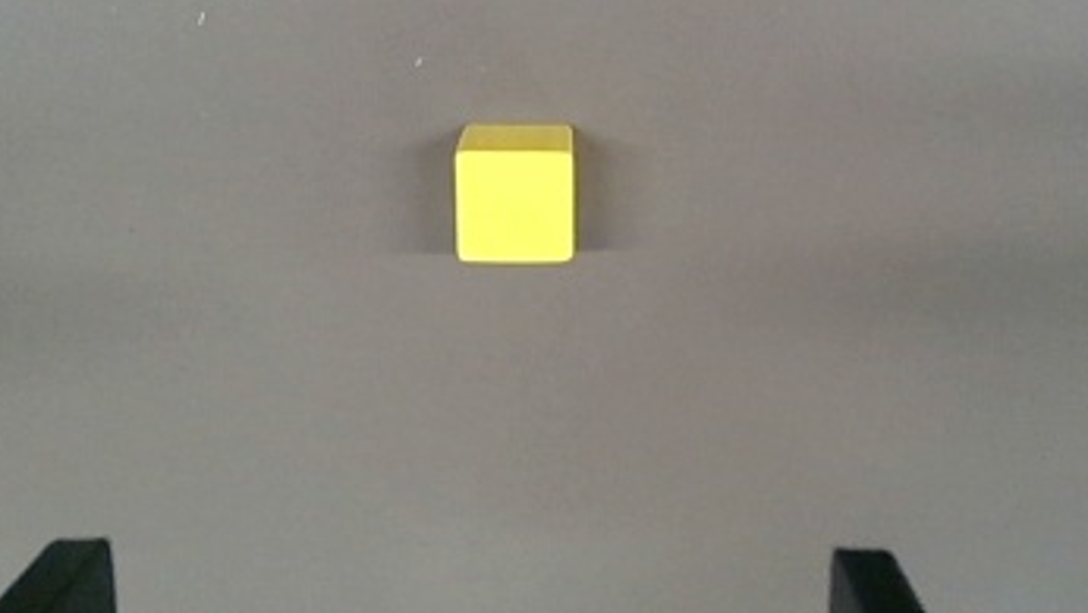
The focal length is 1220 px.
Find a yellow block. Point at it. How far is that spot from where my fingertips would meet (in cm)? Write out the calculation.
Where the fingertips would meet: pixel (484, 579), depth ≈ 16.4 cm
Yellow block: pixel (517, 193), depth ≈ 51.2 cm
Forward = object depth − fingertip depth = 51.2 − 16.4 = 34.8 cm
Right of the fingertips ≈ -0.9 cm
Down from the fingertips ≈ -3.6 cm
Total distance = √(forward² + right² + down²) = √(34.8² + (-0.9)² + (-3.6)²) = 35.0 cm
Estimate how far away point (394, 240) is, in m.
0.57
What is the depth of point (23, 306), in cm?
58.0
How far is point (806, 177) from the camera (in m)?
0.56
